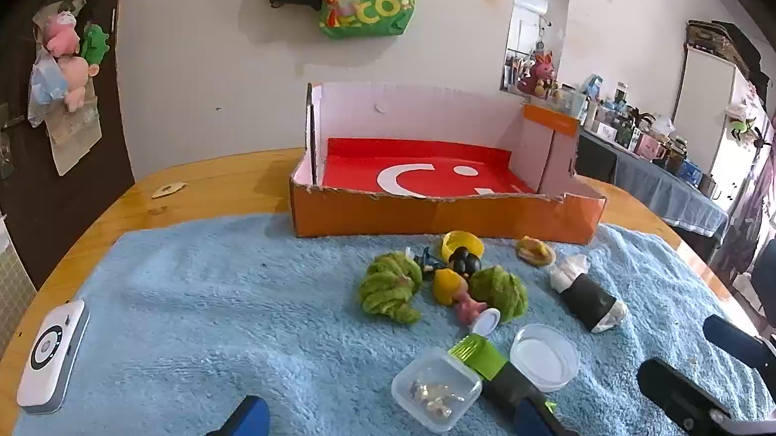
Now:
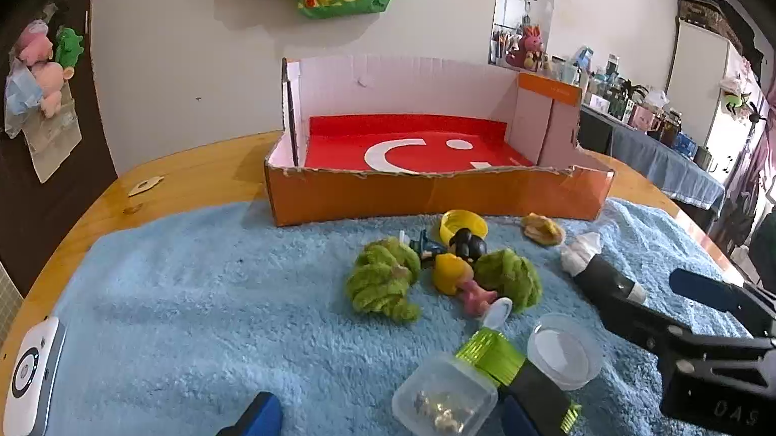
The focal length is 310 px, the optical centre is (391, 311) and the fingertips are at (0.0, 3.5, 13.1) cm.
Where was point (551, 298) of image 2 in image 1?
[538, 311]
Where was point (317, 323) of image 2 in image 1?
[331, 321]
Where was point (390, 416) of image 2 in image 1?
[390, 400]
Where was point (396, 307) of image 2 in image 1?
[400, 310]
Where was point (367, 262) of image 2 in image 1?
[376, 271]
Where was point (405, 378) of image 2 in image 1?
[403, 368]
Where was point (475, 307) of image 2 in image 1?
[467, 315]
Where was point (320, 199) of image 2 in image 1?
[337, 216]
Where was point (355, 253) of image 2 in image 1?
[366, 264]
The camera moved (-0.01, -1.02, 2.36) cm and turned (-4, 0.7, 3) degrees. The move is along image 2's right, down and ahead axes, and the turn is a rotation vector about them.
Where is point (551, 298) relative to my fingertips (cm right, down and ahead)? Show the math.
Match in image 1: (538, 311)
Lens distortion: too large to triangulate
Depth ~ 15.8 cm
Right of the camera ~ 9.0 cm
Down from the camera ~ -0.7 cm
From the fingertips = (right, down, depth) - fingertips = (9.0, -0.7, 15.8) - (0.0, 3.5, 13.1) = (9.0, -4.2, 2.7) cm
Between the fingers? no
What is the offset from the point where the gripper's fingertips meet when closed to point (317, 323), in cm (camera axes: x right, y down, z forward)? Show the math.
Match in image 1: (331, 321)
Lens distortion: small
Corrected for the turn = (331, 321) rotated by (4, -0.7, -3) degrees = (327, 303)
Shift in y = 303 - 323 = -20 px
Pixels from centre = 303 - 311 = -8 px
Depth = (focal length * move down - pixels from centre * move ahead) / shift = (310 * (-1.02) - (-8) * 2.36) / (-20) = (-316.2 - (-18.88)) / (-20) = -297.32 / (-20) = 14.9 cm
Right of the camera = (x - centre x) * depth / focal length = (317 - 391) * 14.9 / 310 = -3.6 cm
Down from the camera = (y - centre y) * depth / focal length = (323 - 311) * 14.9 / 310 = 0.6 cm
From the fingertips = (right, down, depth) - fingertips = (-3.6, 0.6, 14.9) - (0.0, 3.5, 13.1) = (-3.6, -2.9, 1.8) cm
Between the fingers? no
